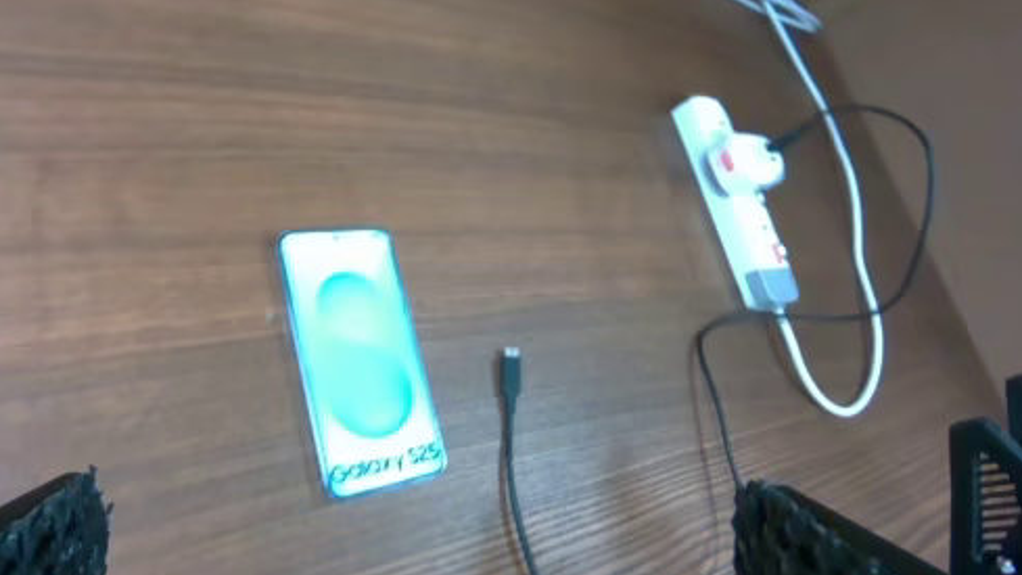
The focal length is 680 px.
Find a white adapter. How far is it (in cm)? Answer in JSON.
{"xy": [736, 166], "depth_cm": 58.2}
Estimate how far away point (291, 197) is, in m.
0.395
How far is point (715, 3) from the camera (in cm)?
79.2
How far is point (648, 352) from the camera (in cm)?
50.3
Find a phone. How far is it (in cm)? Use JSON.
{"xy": [356, 341], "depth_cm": 37.3}
